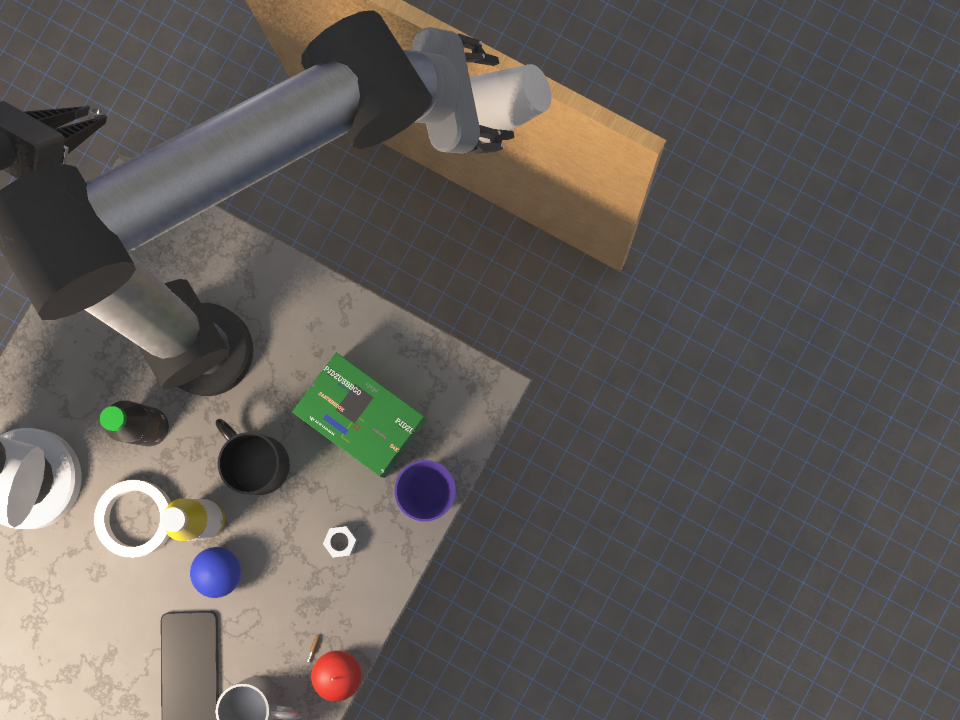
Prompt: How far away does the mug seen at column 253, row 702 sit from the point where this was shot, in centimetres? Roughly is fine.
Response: 188

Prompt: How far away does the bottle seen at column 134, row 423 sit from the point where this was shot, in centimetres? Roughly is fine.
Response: 180

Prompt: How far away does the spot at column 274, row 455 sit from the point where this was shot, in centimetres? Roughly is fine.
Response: 192

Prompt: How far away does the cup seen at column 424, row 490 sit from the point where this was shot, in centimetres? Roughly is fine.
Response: 190

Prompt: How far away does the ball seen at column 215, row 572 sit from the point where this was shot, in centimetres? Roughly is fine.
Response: 184

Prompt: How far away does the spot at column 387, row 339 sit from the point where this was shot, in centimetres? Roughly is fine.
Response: 193

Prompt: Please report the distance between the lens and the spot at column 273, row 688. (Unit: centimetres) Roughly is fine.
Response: 187

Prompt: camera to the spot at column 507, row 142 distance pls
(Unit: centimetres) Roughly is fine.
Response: 212

